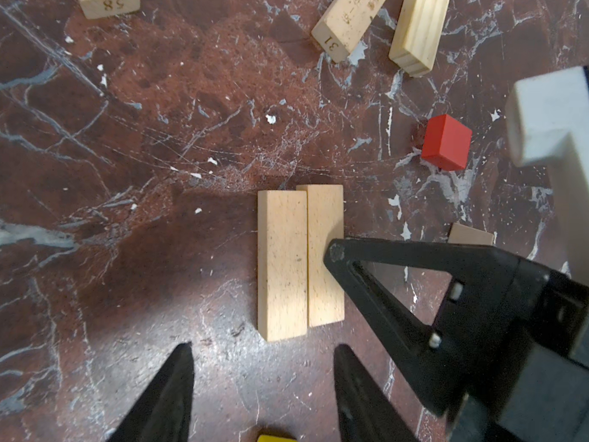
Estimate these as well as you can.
To aim directly at the pale wedge, the end effector must shift, in its own camera frame, up.
The approach depth from the fingertips to the red cube is about 5.5 inches.
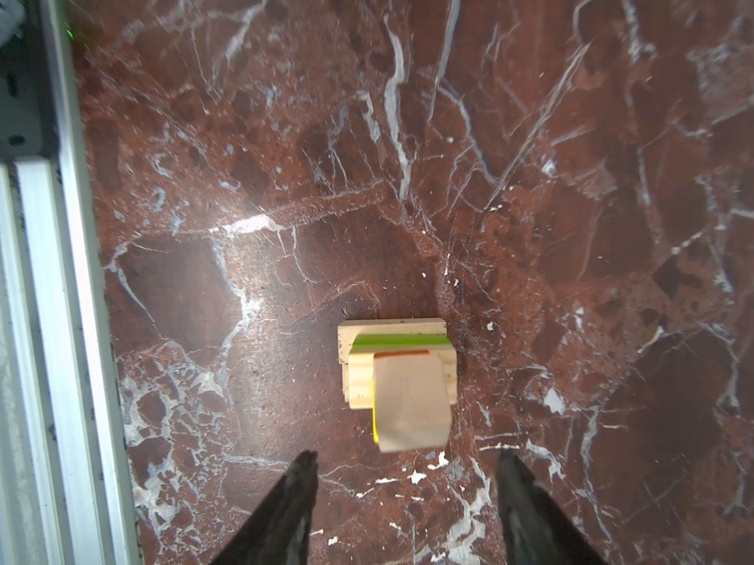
The approach depth from the fingertips to the pale wedge near (411, 400) is about 1.4 inches.
